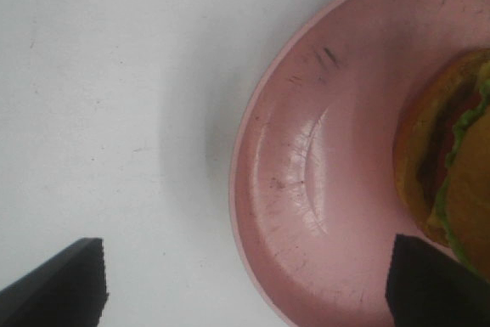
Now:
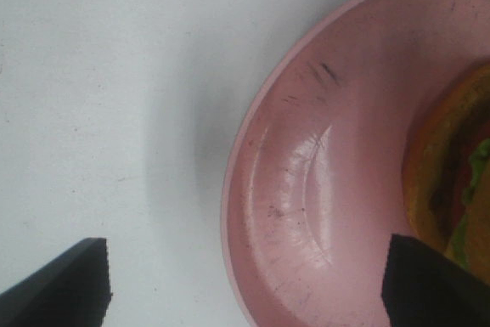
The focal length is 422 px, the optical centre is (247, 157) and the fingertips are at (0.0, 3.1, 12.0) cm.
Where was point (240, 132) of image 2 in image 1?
[248, 108]
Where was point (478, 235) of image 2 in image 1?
[458, 193]
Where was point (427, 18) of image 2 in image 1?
[420, 10]
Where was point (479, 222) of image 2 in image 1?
[459, 182]
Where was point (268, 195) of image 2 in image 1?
[271, 168]
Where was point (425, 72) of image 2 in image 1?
[414, 58]
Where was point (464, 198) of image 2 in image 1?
[447, 161]
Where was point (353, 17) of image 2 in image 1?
[354, 6]
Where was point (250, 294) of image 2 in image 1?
[253, 258]
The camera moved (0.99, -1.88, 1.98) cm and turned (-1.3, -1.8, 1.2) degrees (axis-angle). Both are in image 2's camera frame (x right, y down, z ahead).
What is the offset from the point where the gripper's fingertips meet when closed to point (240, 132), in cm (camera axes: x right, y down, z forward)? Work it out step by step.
Match in image 1: (248, 108)
Lens distortion: small
With the camera's turn undone = (248, 108) rotated by (1.3, 1.8, -1.2) degrees = (260, 98)
Shift in y = 98 - 132 = -34 px
Pixels from centre = 98 - 157 = -59 px
Depth = (focal length * move down - pixels from centre * move ahead) / shift = (422 * (-1.88) - (-59) * 1.98) / (-34) = (-793.36 - (-116.82)) / (-34) = -676.54 / (-34) = 19.9 cm
Right of the camera = (x - centre x) * depth / focal length = (240 - 247) * 19.9 / 422 = -0.3 cm
Down from the camera = (y - centre y) * depth / focal length = (132 - 157) * 19.9 / 422 = -1.2 cm
Offset = (right, down, depth) - fingertips = (-0.3, -1.2, 19.9) - (0.0, 3.1, 12.0) = (-0.3, -4.3, 7.9) cm
Would the fingertips close on that exact spot? no
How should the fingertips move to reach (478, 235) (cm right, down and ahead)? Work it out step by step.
Match in image 1: (458, 193)
Lens distortion: small
With the camera's turn undone = (458, 193) rotated by (1.3, 1.8, -1.2) degrees = (475, 179)
Shift in y = 179 - 235 = -56 px
Pixels from centre = 179 - 157 = 22 px
Depth = (focal length * move down - pixels from centre * move ahead) / shift = (422 * (-1.88) - 22 * 1.98) / (-56) = (-793.36 - 43.56) / (-56) = -836.92 / (-56) = 14.9 cm
Right of the camera: about 8.0 cm
Down from the camera: about 2.7 cm
Offset = (right, down, depth) - fingertips = (8.0, 2.7, 14.9) - (0.0, 3.1, 12.0) = (8.0, -0.4, 2.9) cm
Would the fingertips close on that exact spot? no
